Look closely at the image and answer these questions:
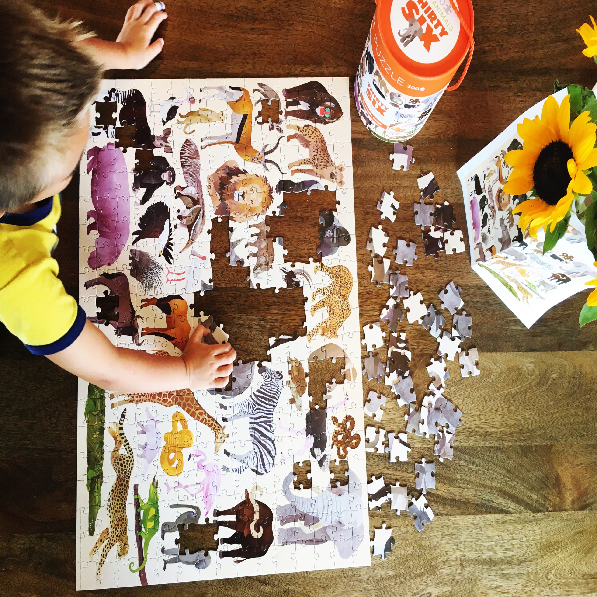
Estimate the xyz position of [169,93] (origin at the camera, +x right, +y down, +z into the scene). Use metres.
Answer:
(-0.26, -0.41, 0.90)

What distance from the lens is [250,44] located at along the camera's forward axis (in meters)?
0.92

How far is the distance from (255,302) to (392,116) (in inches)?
16.9

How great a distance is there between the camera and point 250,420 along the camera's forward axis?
86cm

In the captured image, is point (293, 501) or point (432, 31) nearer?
point (432, 31)

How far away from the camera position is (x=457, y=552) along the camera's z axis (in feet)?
2.85

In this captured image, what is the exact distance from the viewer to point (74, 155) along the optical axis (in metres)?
0.63

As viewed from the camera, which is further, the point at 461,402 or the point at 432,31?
the point at 461,402

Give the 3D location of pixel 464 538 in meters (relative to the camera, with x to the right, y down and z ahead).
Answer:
(0.32, 0.46, 0.87)

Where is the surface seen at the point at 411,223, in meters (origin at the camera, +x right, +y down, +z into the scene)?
(0.23, -0.15, 0.91)

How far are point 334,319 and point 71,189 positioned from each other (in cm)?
57

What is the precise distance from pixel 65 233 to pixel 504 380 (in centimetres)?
91

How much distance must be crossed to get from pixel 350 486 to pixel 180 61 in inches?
35.4

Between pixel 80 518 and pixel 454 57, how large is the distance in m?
1.02

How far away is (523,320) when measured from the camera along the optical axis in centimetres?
90

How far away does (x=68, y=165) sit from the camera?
62 cm

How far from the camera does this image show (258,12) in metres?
0.92

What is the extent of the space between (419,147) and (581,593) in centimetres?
92

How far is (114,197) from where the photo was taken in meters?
0.88

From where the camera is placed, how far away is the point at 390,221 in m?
0.91
